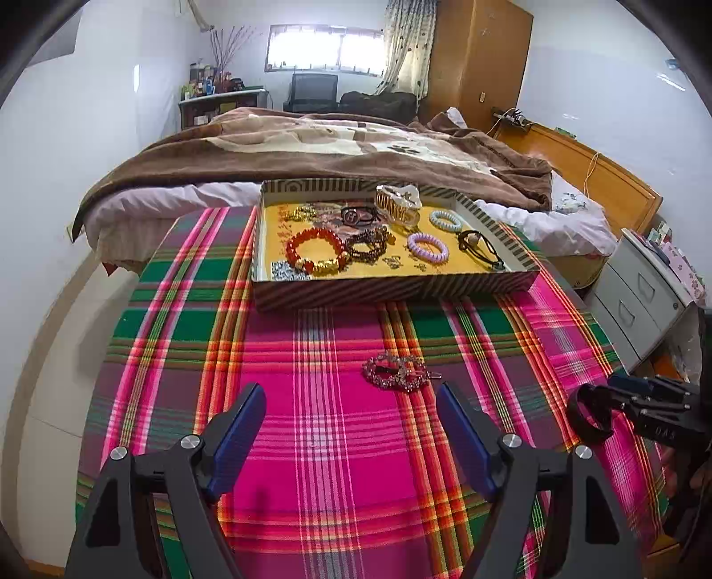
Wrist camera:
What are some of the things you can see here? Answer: I can see a shallow box of bracelets and hair ties, a plaid cloth, a bed with a blanket, a chair, a curtain, a wooden cupboard and a white set of drawers.
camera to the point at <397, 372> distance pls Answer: 199 mm
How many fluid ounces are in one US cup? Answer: There are 8 US fluid ounces in one US cup.
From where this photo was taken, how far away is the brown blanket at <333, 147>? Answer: 811 mm
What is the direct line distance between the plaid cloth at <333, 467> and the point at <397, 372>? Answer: 84 mm
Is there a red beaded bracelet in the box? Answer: Yes, there is a red beaded bracelet with a gold-coloured piece in the box.
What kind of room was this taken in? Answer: It looks like a bedroom, with a bed and a wooden headboard behind the table.
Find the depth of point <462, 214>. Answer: 417 mm
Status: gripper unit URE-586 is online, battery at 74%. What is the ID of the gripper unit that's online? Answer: The gripper unit that's online is URE-586.
